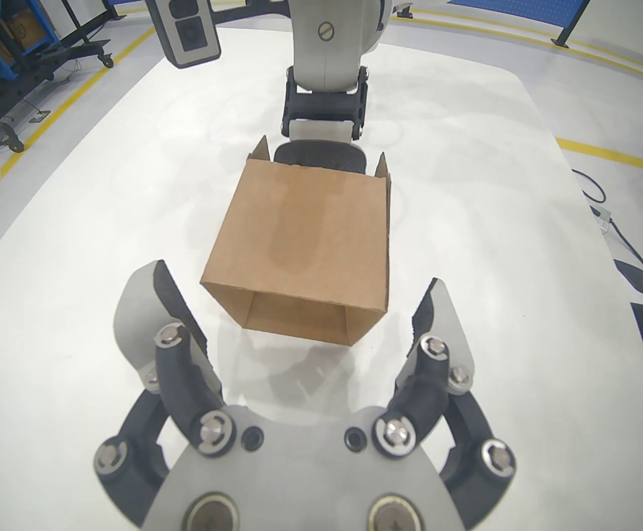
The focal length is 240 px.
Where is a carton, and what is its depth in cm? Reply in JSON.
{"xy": [301, 243], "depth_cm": 11.5}
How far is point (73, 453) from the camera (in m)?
0.132
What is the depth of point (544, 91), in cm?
146.9
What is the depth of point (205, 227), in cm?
21.4
